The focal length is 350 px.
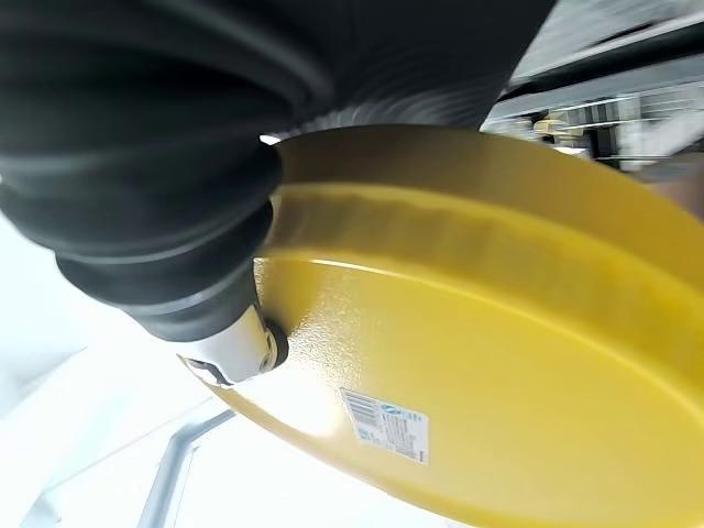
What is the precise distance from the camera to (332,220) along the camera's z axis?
0.245ft

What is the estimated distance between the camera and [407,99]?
0.089 m

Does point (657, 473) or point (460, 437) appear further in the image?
point (460, 437)

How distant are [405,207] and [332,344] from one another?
2.27 inches

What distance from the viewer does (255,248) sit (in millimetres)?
67

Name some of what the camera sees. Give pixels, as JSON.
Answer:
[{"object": "small label", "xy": [385, 424]}]

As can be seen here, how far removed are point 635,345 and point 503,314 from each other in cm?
2.2

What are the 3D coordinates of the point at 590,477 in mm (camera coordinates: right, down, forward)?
(85, 66, 116)

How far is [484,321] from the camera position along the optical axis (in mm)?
77

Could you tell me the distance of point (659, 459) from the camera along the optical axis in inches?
3.60

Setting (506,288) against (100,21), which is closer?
(100,21)

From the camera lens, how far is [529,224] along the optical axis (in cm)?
6.6

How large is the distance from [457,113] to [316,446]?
20.1cm

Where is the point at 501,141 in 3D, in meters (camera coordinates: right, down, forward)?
(0.036, -0.030, 0.075)

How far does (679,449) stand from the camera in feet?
0.278

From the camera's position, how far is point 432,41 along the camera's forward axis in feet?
0.237

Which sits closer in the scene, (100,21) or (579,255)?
(100,21)

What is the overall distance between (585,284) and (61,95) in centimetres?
8.2
